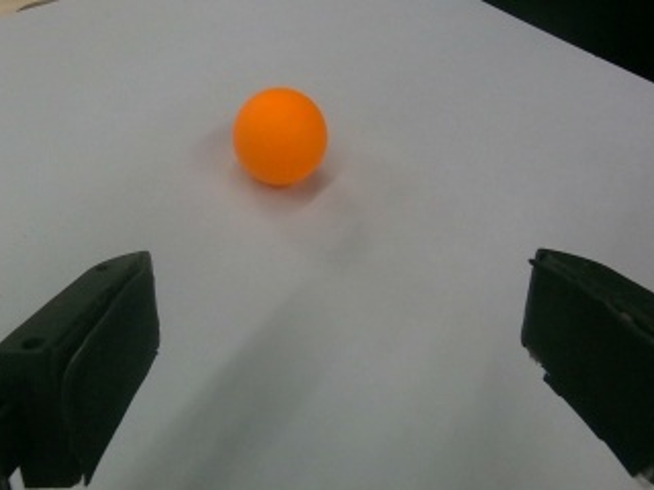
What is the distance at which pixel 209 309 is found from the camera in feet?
0.512

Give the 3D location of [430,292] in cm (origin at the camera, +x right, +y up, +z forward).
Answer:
(4.1, -1.9, 18.0)

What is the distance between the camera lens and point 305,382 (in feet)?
0.486

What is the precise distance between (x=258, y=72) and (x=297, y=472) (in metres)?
0.199

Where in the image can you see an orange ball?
(278, 135)

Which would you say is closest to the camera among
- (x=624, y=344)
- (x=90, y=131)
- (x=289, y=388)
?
(x=624, y=344)

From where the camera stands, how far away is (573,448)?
6.09 inches

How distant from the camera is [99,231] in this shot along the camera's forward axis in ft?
0.541

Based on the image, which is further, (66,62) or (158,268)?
(66,62)

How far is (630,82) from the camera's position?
0.309 meters

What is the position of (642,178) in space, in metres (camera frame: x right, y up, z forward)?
(0.170, 0.036, 0.251)

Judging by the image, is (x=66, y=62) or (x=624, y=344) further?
(x=66, y=62)

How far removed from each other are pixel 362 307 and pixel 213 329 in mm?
56

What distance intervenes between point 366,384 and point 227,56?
7.62 inches

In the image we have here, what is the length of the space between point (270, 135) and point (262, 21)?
0.465 ft

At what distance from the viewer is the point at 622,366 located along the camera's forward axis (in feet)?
0.215

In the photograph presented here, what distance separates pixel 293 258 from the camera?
0.176 meters

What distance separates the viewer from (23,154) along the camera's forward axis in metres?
0.179
